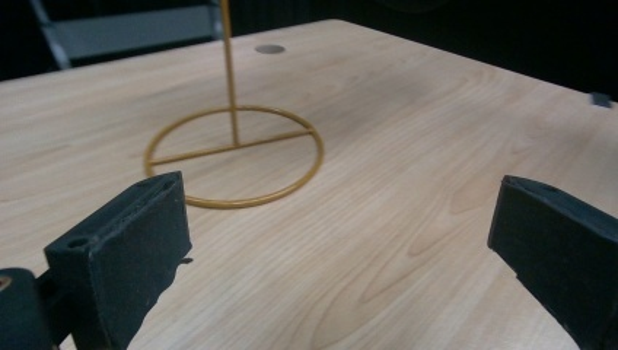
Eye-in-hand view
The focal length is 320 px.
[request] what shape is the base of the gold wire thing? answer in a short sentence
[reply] it's a ring with a straight bar across the middle.
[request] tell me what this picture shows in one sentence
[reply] a gold wire stand sits on a light wood-look table, with two dark gripper fingers in the foreground.
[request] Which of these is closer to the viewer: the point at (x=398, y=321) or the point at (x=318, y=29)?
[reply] the point at (x=398, y=321)
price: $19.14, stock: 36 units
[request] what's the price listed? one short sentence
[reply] the price listed is $19.14.
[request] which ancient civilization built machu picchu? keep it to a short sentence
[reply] the inca built machu picchu.
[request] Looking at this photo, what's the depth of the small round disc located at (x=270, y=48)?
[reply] 52.8 cm
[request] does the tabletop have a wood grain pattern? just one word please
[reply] yes
